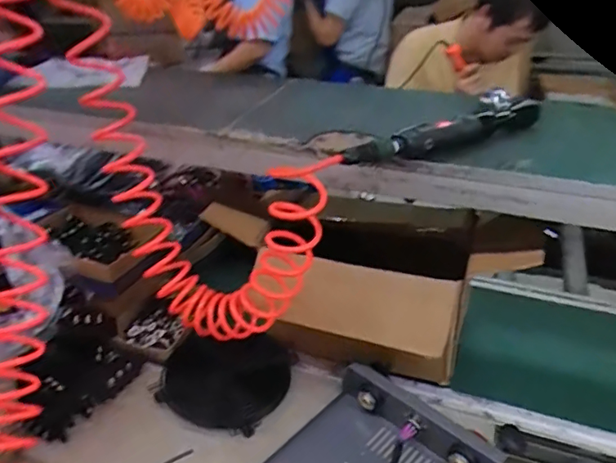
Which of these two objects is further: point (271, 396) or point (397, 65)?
point (397, 65)

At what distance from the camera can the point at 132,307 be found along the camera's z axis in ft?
3.197

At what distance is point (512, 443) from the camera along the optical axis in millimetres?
703

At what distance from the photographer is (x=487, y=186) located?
662 mm

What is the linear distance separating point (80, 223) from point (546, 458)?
99.9 centimetres

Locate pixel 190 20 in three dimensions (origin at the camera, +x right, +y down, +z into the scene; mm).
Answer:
(-319, -573, 1427)

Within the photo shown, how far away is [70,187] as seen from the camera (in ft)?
4.380

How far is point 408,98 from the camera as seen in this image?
106.7cm

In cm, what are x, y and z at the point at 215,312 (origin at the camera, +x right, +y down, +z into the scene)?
(-14.6, 12.6, 82.3)

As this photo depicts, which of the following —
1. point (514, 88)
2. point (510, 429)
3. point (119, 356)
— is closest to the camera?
point (510, 429)

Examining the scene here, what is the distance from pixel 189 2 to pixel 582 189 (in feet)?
3.478

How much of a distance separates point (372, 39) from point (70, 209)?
4.256 feet

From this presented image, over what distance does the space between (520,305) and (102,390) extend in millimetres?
764

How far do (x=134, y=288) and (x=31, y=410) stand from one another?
0.998ft

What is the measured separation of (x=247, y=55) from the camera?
5.631 feet

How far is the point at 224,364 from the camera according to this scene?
0.883m

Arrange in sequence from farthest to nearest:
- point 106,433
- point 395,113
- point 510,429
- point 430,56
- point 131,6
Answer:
point 430,56
point 131,6
point 395,113
point 106,433
point 510,429

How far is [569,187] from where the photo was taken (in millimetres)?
622

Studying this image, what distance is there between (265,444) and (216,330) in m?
0.189

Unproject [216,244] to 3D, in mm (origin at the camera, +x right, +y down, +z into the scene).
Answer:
(-200, 28, 1149)

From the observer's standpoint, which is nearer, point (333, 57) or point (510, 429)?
point (510, 429)

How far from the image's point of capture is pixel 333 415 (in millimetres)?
816

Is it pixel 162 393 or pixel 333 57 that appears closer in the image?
pixel 162 393
